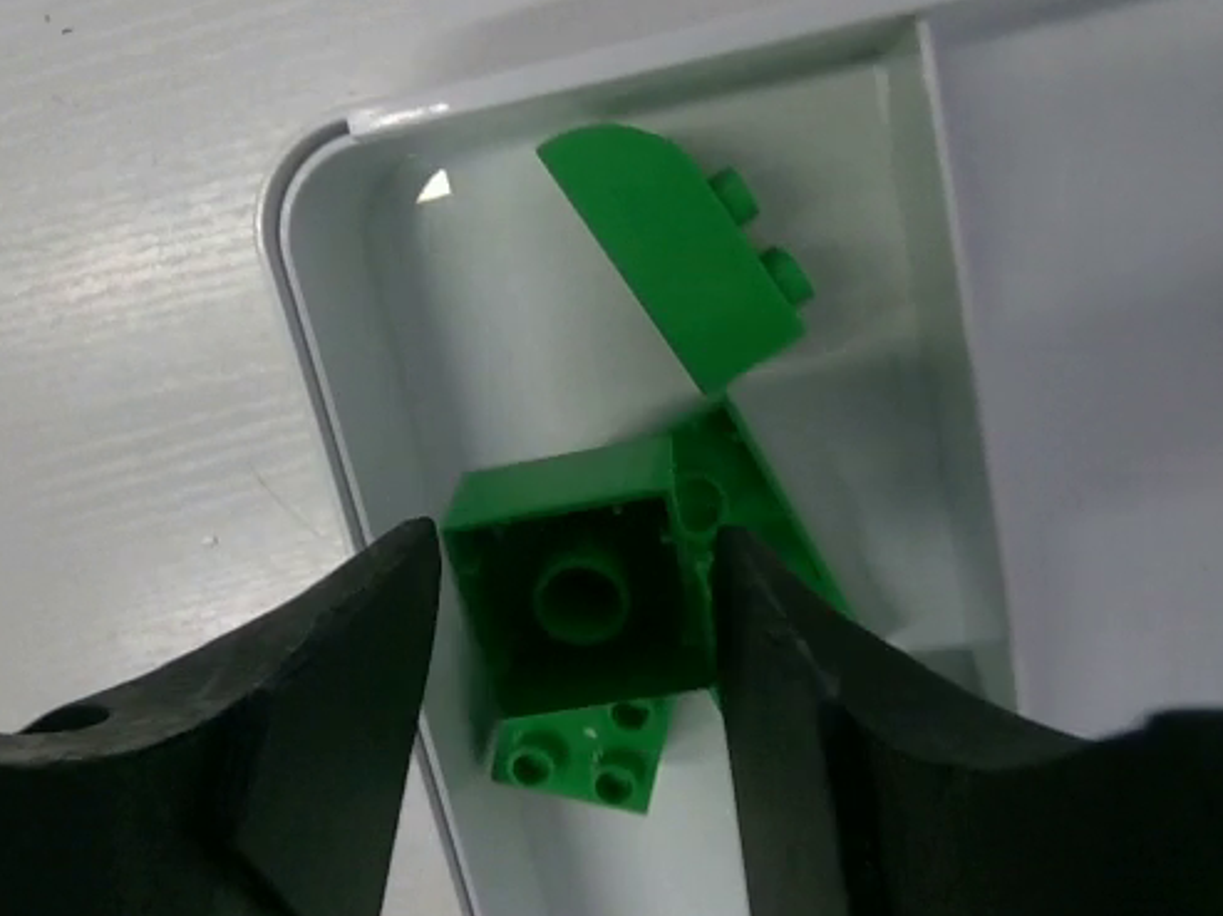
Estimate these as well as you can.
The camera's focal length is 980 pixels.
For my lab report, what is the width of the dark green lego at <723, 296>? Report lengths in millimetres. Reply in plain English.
It's about 24 mm across.

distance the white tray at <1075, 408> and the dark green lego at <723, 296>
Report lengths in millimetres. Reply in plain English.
approx 78 mm

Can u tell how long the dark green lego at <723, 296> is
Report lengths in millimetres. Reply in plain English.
It measures roughly 43 mm.

